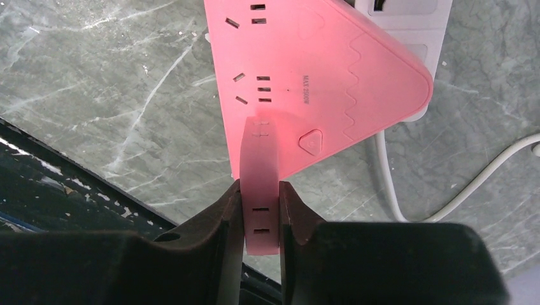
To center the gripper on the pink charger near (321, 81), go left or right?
The pink charger near (321, 81)? right.
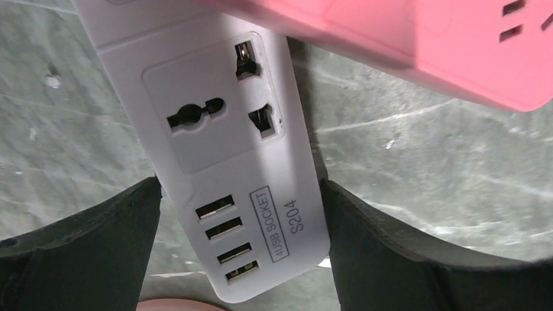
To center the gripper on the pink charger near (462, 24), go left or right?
The pink charger near (462, 24)? right.
